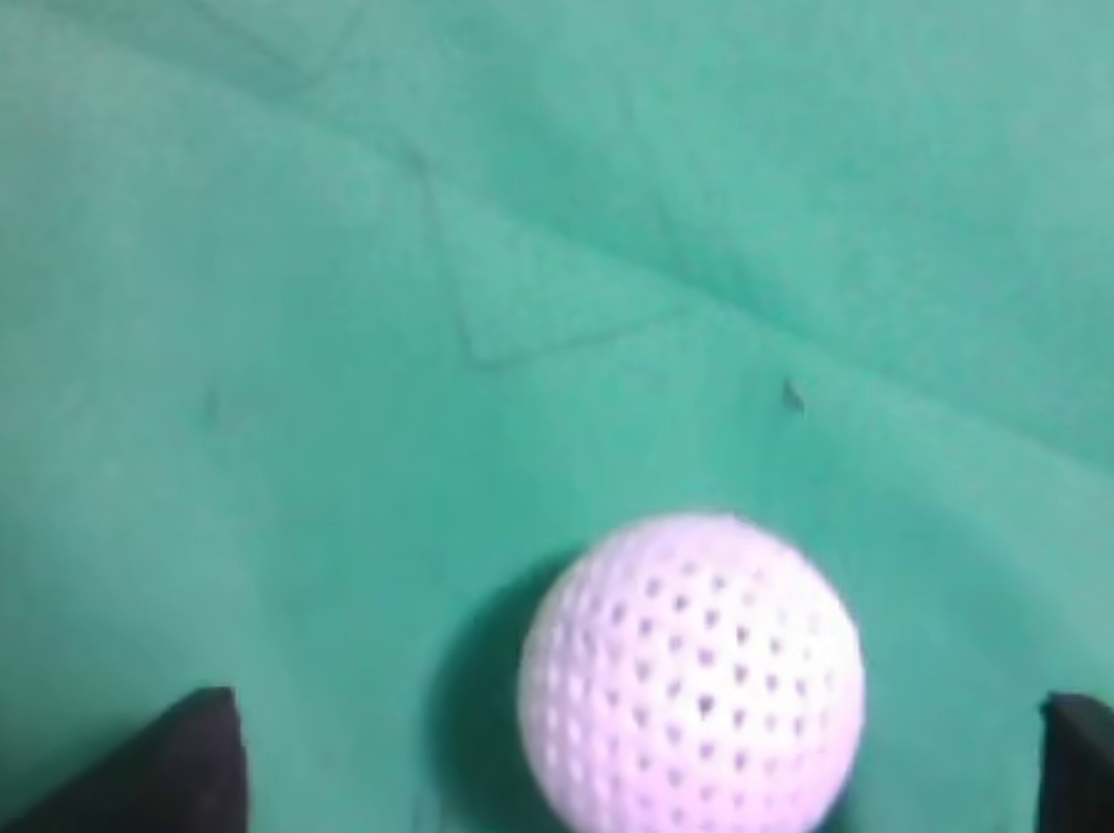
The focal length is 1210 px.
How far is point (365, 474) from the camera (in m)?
0.177
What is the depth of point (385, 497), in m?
0.177
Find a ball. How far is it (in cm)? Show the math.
Pixel: (695, 695)
Opposite edges: (517, 697), (867, 697)
Apparent size = 867 - 517 = 350 px
Physical size ~ 4.2 cm
Depth = focal length * physical size / apparent size = 1210 * 4.2 / 350 = 14.5 cm
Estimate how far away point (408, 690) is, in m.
0.176
